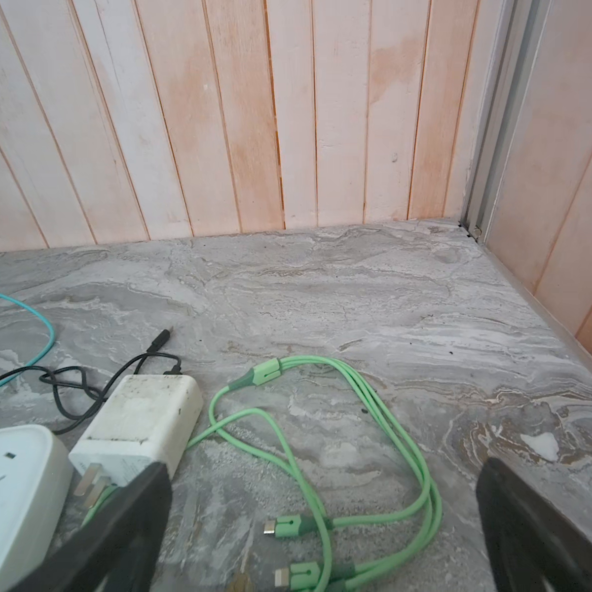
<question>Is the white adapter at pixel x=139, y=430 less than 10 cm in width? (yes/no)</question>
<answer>Yes.</answer>
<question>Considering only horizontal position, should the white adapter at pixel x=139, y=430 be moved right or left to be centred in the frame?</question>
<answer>Right.</answer>
